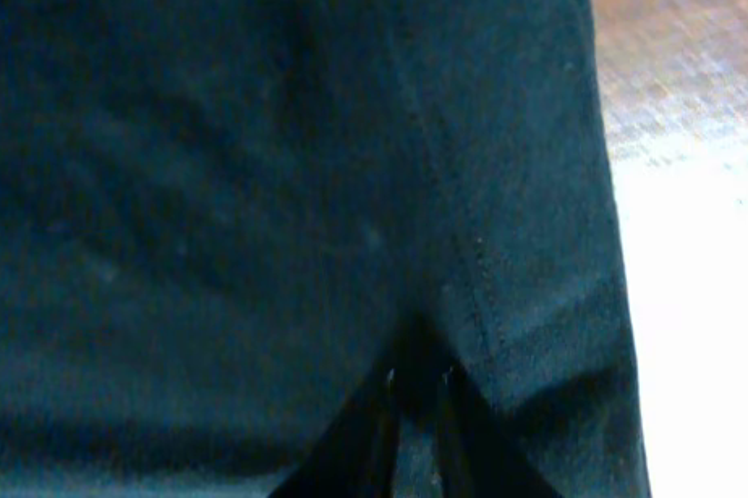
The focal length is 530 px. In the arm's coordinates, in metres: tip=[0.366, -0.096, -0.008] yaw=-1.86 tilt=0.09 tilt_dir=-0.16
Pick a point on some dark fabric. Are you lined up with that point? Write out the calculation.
Dark fabric: pixel (255, 143)
Spot straight below the gripper: (416, 389)
Gap right in the image ≈ -0.026 m
Gap up in the image ≈ 0.045 m
Image right, in the arm's axes = (cos(yaw), sin(yaw)) = (cos(-1.86), sin(-1.86)) = (-0.285, -0.958)
Image up, in the arm's axes = (-sin(yaw), cos(yaw)) = (0.958, -0.285)
Move = gap right * image right + gap up * image up = -0.026 * (-0.285, -0.958) + 0.045 * (0.958, -0.285) = (0.051, 0.012) m
New position = tip + move = (0.366, -0.096) + (0.051, 0.012) = (0.417, -0.084) m
Distance to move = sqrt(0.051^2 + 0.012^2) = 0.052 m
Lined up (within 0.02 m)? 0.052 >= 0.02, so no
